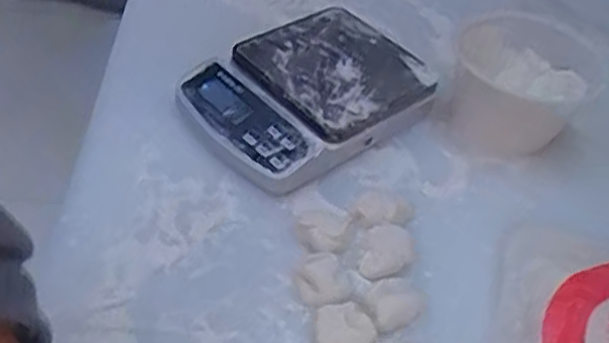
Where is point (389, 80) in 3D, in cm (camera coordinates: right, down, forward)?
(8.0, -8.6, 66.6)

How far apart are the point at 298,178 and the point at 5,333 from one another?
303 mm

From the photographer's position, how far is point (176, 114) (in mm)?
638

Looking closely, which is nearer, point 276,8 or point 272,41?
point 272,41

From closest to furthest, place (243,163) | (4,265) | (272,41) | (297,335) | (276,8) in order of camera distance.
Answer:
(4,265)
(297,335)
(243,163)
(272,41)
(276,8)

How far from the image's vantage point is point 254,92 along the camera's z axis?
2.106ft

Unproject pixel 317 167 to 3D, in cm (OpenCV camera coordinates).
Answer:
(1.0, -0.3, 58.8)

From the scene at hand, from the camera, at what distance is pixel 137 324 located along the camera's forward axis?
19.31 inches

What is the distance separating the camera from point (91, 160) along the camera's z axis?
605 millimetres

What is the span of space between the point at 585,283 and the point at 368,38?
322mm

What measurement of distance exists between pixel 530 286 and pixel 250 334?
0.691 ft

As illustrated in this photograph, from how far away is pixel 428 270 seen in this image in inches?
21.83

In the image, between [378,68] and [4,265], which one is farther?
[378,68]

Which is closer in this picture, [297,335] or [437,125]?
[297,335]

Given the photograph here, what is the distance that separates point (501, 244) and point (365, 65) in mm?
221

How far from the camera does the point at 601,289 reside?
50.3 cm

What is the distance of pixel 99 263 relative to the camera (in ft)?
1.731

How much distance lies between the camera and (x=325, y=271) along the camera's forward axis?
518 mm

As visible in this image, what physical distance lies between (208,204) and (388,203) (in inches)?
5.87

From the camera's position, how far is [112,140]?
618 mm

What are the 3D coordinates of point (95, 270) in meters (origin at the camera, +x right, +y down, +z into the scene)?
(-0.160, 0.076, 0.523)

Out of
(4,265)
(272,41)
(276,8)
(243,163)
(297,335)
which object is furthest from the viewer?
(276,8)

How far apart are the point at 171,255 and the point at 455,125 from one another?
325 mm
